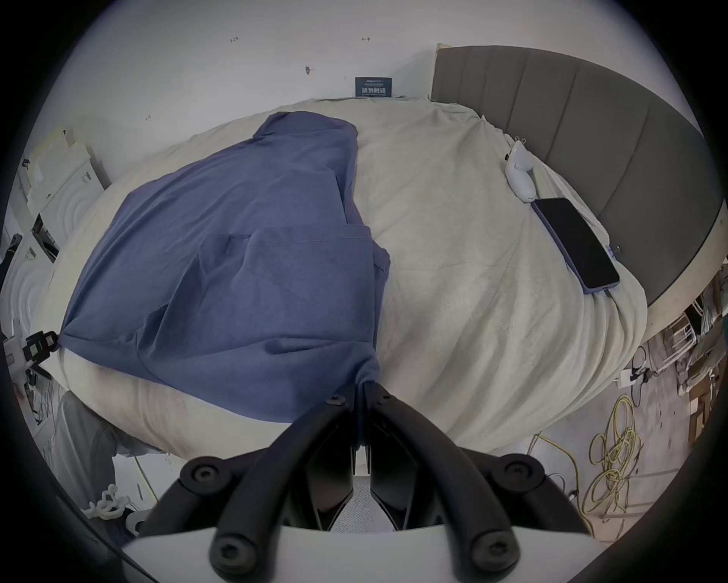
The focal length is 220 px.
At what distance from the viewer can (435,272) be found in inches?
6.79

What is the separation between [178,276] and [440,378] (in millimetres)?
250

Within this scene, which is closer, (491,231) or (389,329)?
(389,329)

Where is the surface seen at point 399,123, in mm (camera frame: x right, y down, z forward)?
(76, -369, 375)

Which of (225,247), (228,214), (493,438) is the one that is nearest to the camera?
(493,438)

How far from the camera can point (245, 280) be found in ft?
0.523

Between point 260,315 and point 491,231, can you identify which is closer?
point 260,315

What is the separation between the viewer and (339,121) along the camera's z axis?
327 mm

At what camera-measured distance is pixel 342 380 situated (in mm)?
127

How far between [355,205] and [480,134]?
0.392m

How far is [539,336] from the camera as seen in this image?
0.138 m

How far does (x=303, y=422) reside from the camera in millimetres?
70

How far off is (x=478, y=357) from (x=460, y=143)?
390 mm

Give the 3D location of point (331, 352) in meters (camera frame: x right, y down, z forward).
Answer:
(-0.021, 0.038, 0.132)

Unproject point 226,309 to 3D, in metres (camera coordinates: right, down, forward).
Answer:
(-0.111, 0.014, 0.151)

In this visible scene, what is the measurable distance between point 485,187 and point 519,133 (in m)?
0.286

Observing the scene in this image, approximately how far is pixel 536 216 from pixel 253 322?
35.5 cm

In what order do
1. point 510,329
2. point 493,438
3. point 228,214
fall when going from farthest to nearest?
1. point 228,214
2. point 510,329
3. point 493,438

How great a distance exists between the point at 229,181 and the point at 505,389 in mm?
412

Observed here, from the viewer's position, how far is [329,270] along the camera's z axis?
0.163 m

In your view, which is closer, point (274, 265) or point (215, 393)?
point (215, 393)

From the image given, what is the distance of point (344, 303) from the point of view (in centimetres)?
15.2

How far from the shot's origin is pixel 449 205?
0.221m
